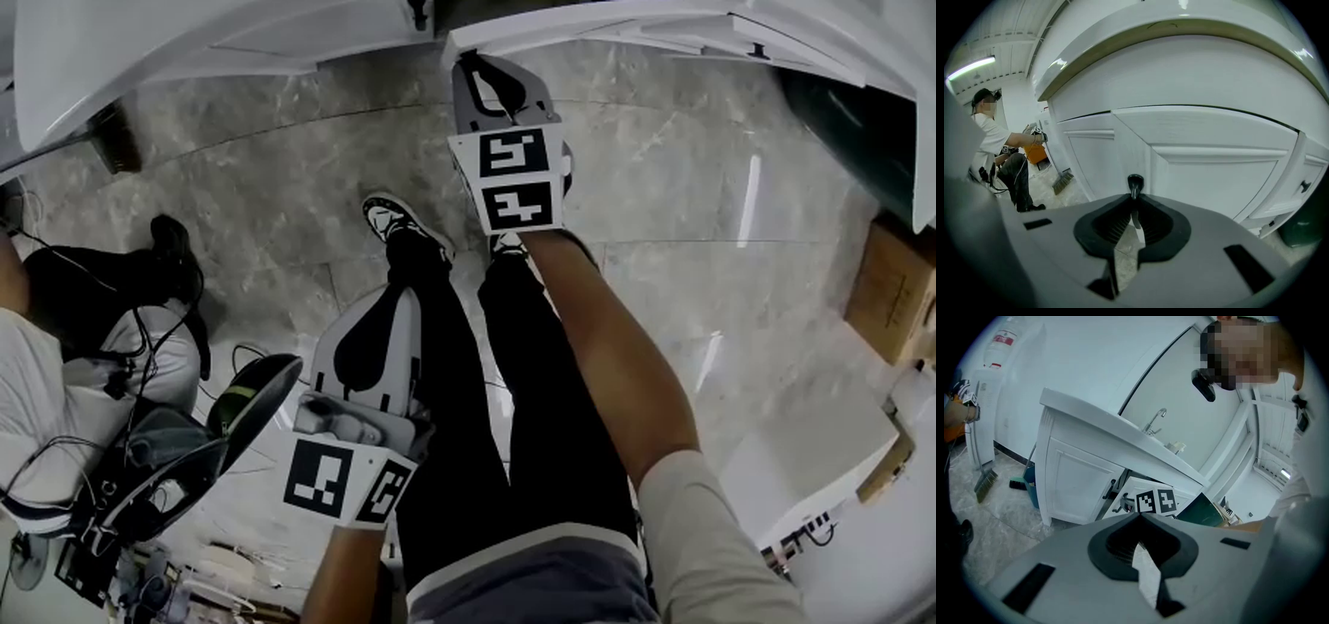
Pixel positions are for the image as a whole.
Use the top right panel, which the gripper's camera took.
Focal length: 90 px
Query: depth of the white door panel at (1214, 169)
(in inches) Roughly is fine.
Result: about 5 in
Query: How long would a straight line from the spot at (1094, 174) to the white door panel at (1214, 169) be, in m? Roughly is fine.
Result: about 0.32 m
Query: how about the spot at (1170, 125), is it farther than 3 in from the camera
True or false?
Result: true
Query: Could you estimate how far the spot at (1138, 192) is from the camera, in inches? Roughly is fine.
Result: about 4 in
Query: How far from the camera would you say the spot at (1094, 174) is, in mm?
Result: about 281 mm
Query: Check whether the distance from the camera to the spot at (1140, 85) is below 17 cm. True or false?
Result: true
